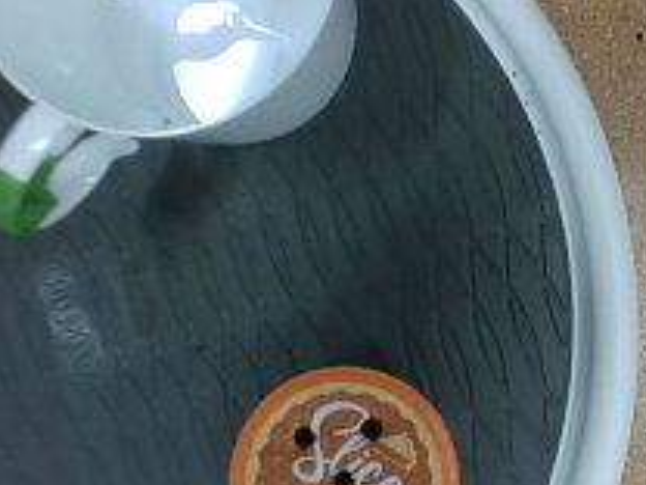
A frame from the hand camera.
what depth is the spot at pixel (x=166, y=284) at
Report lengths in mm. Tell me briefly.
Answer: I'd estimate 264 mm.
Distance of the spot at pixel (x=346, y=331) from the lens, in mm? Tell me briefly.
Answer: Maybe 259 mm.
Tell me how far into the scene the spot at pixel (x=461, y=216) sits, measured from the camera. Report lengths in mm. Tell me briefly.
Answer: About 255 mm from the camera.
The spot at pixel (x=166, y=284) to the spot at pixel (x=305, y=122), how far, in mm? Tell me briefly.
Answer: About 58 mm.
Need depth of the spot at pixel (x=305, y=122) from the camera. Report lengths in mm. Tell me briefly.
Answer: Depth: 261 mm.
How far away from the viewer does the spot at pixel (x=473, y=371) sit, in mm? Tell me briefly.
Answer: Close to 254 mm.
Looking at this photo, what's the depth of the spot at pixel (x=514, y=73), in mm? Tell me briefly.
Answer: It's 251 mm away.
